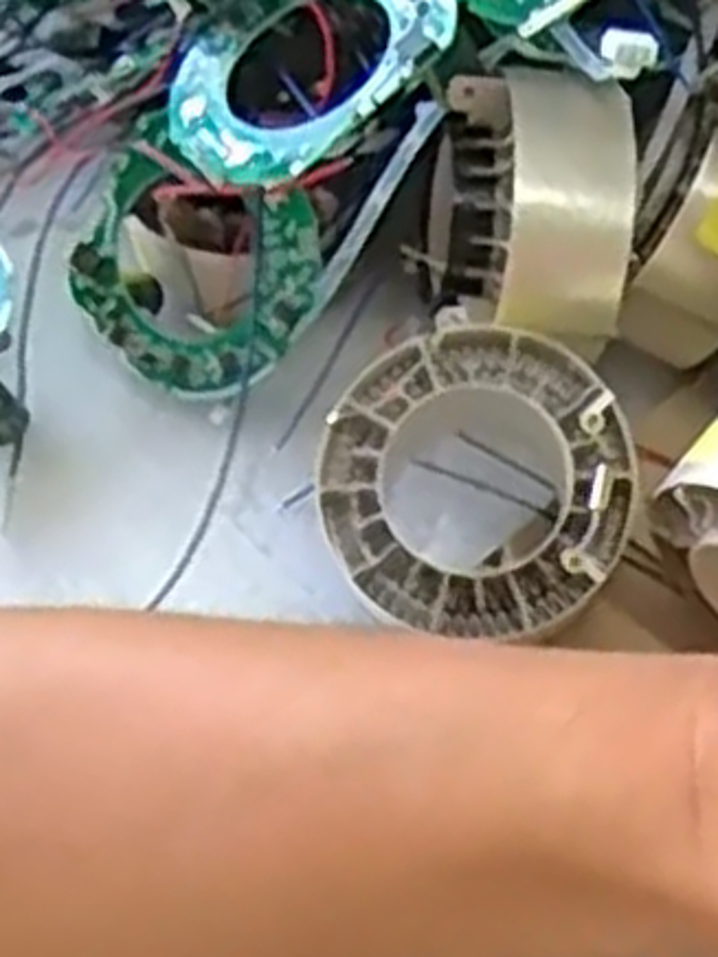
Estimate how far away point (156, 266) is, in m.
0.37
